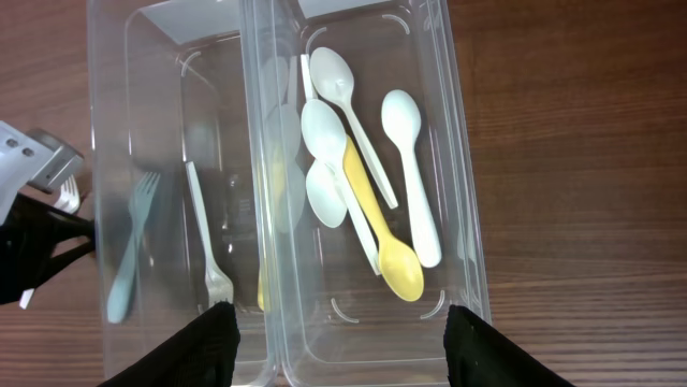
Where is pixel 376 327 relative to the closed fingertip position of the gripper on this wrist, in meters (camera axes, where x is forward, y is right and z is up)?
(0.214, 0.032, -0.085)

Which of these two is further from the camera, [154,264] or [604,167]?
[154,264]

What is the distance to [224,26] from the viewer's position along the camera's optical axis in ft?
1.11

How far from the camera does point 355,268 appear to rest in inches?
12.43

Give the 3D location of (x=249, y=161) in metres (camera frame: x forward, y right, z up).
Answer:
(0.341, -0.089, 0.030)

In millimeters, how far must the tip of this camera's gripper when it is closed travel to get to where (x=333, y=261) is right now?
226

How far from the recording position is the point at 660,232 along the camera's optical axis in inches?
10.89

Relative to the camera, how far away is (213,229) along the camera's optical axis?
0.34m

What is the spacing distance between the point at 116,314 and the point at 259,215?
187 millimetres

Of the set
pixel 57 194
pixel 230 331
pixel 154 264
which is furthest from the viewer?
pixel 57 194

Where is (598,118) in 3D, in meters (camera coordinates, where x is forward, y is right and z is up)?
(0.291, 0.218, 0.062)

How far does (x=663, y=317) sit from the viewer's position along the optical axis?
0.27 meters

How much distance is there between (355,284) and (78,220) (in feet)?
0.88

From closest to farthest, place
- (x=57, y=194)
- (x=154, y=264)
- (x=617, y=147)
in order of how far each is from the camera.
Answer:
(x=617, y=147)
(x=154, y=264)
(x=57, y=194)

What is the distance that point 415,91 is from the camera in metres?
0.32

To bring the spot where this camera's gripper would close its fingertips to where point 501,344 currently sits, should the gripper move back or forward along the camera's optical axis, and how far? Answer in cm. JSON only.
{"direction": "back", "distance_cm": 2.5}

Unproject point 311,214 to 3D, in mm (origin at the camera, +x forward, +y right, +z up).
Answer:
(325, -27, -21)

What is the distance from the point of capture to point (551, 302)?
286 mm

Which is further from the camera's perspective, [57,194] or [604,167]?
[57,194]

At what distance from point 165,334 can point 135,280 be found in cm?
6.4

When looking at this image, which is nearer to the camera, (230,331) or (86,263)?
(230,331)

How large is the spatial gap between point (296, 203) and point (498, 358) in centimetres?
27.4

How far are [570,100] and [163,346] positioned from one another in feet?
1.13

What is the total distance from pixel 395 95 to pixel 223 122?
0.17m

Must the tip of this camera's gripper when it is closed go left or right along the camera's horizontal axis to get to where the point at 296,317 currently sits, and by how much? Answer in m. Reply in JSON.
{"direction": "left", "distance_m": 0.040}

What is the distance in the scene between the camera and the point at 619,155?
286mm

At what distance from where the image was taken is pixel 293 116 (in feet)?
1.10
